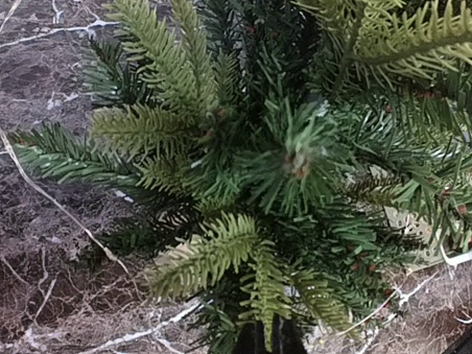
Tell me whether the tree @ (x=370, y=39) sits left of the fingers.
No
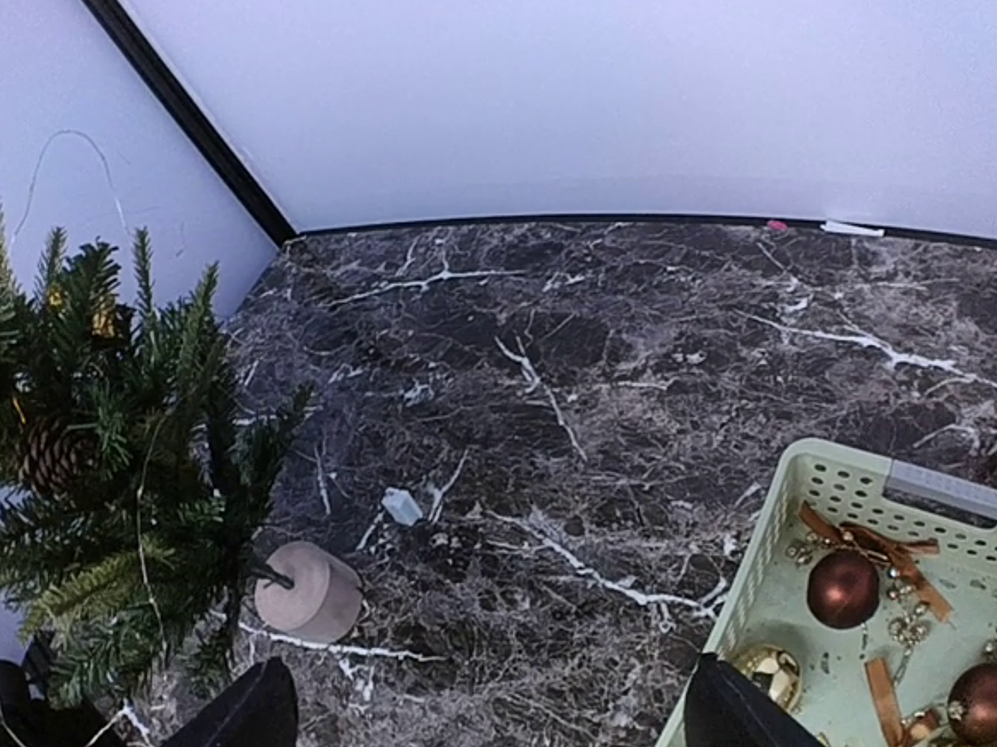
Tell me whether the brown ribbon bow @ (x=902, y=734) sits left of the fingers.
No
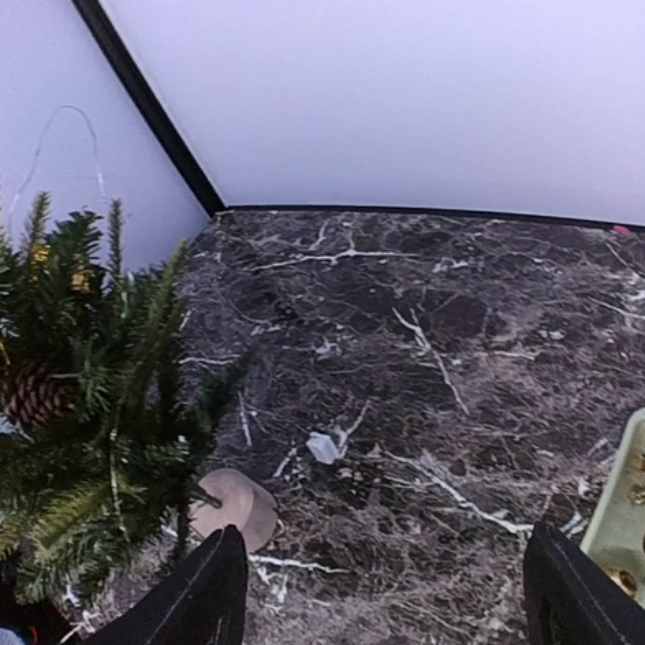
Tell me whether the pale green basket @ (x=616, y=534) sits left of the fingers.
No
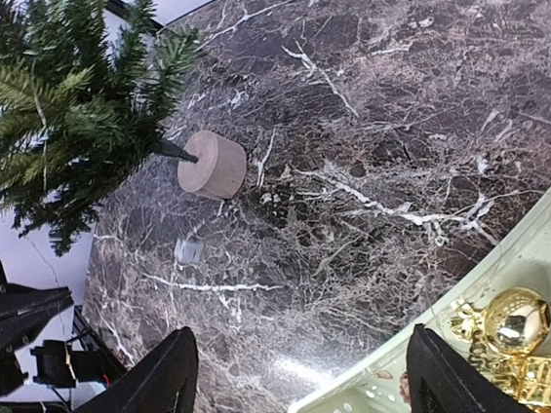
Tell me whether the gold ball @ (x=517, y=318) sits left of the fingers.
No
